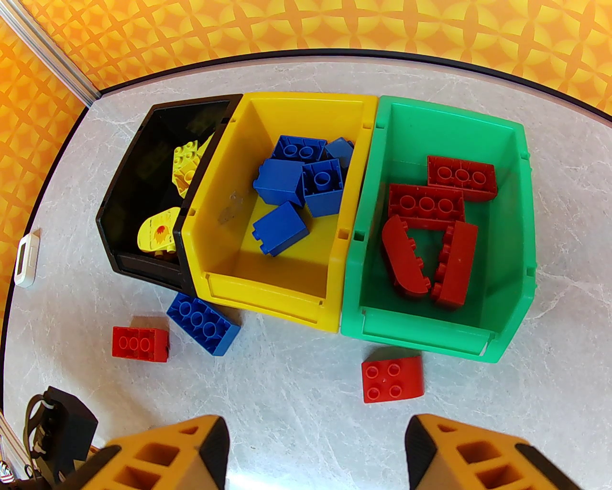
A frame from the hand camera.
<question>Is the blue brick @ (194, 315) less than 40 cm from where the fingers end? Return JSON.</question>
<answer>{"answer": true}</answer>
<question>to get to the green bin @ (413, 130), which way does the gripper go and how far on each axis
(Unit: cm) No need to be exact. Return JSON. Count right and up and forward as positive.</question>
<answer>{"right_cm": 8, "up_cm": 7, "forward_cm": 20}</answer>
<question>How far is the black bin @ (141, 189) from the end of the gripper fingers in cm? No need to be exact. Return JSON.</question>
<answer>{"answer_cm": 30}</answer>
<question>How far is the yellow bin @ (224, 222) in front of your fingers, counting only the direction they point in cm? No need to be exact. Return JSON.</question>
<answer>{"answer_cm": 19}</answer>
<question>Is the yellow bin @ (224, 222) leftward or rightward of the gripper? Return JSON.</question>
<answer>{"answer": "left"}</answer>
